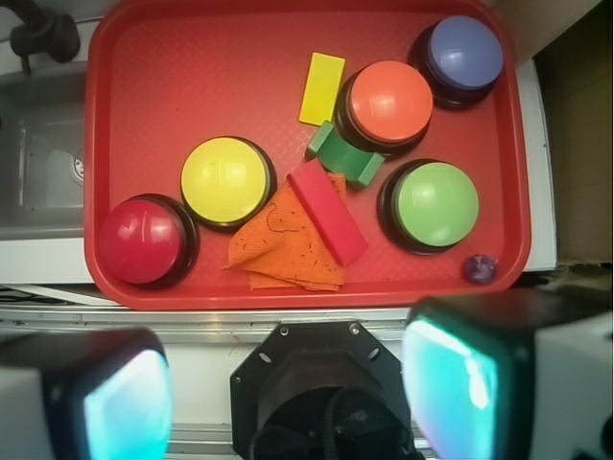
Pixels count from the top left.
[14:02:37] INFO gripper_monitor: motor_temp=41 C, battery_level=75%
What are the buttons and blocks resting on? A red plastic tray
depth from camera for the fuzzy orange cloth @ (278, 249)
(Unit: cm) 27.6 cm
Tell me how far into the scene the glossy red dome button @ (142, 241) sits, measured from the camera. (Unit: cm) 26.0 cm
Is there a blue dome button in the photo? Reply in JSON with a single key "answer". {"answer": "yes"}
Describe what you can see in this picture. A red plastic tray holds five round dome buttons with dark bases, in red, yellow, orange, green and blue. Among them are a few coloured blocks, a folded orange cloth and a small dark purple round object. Part of a sink with a dark tap shows at the left, and dark gripper parts with glowing bluish-green tips are at the bottom.
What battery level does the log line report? The log line reports a battery level of 75%.
